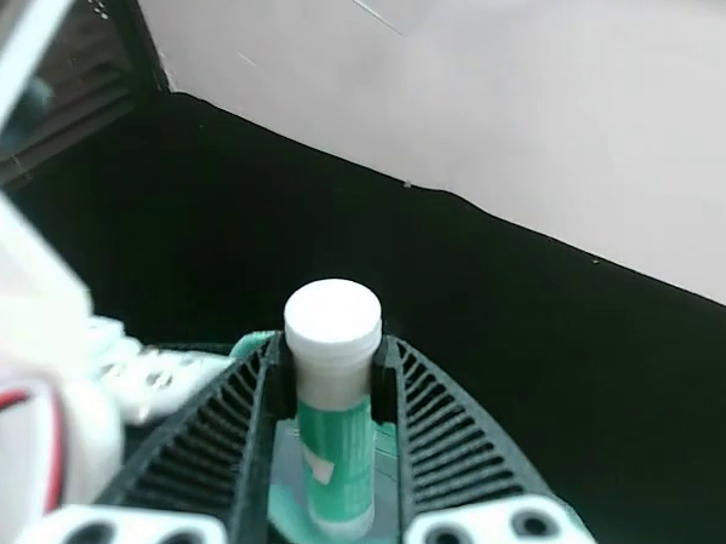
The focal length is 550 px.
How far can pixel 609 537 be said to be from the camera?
1.063ft

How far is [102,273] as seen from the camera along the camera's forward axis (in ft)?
1.709

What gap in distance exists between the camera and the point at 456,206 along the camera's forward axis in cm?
52.0

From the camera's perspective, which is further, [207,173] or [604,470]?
[207,173]

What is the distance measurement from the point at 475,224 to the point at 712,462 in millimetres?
250

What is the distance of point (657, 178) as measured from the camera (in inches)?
15.67

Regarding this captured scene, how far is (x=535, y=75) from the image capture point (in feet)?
1.303

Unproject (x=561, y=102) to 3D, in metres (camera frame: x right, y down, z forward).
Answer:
(0.143, -0.123, 0.400)

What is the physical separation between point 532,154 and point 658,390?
0.653 feet

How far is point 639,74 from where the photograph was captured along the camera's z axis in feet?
1.156

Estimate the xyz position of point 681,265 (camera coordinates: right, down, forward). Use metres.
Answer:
(0.246, -0.005, 0.432)

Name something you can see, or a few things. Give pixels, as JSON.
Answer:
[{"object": "glue stick", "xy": [332, 416]}]

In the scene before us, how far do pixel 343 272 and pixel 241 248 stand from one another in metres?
0.107

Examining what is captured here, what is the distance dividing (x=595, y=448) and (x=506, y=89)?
0.263 meters

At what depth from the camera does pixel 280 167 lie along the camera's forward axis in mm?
593

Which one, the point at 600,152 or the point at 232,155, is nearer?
the point at 600,152

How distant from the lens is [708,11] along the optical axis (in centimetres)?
30.2
